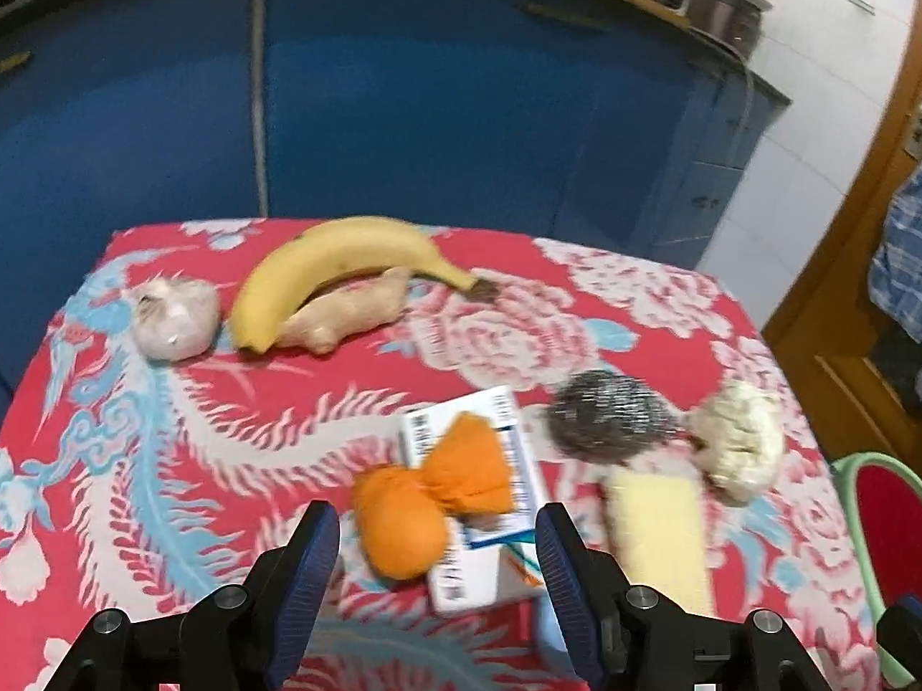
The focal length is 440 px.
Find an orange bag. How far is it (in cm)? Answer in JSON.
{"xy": [401, 506], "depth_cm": 14.9}
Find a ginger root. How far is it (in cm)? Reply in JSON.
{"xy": [329, 318], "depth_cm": 22.7}
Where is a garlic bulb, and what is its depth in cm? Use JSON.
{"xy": [178, 312], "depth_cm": 19.9}
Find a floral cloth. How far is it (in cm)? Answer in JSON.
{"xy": [134, 487], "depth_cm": 17.0}
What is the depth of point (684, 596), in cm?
15.3
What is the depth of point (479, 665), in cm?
14.8
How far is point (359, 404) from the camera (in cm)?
21.9
